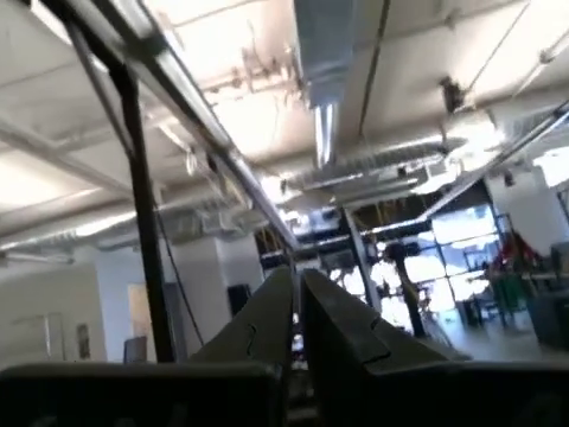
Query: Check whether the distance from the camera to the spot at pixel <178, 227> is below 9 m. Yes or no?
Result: yes
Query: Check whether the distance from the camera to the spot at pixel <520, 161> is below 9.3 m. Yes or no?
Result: yes
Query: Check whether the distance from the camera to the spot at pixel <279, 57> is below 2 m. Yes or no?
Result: no
